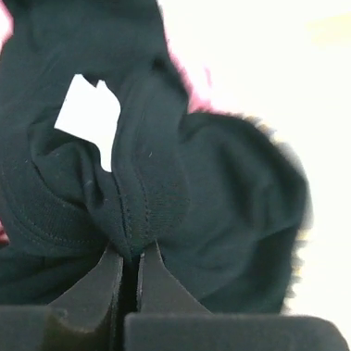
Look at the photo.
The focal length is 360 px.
farther item, the spot at pixel x=295, y=104 vs the spot at pixel x=148, y=276: spot at pixel x=295, y=104
more distant: the spot at pixel x=221, y=45 or the spot at pixel x=41, y=321: spot at pixel x=221, y=45
real distance the spot at pixel x=332, y=115 to the spot at pixel x=320, y=292 (cm): 13.8
closer to viewer the spot at pixel x=178, y=306 vs the spot at pixel x=320, y=292: spot at pixel x=178, y=306
distance the spot at pixel x=41, y=321 to the spot at pixel x=221, y=45 (cm): 28.7
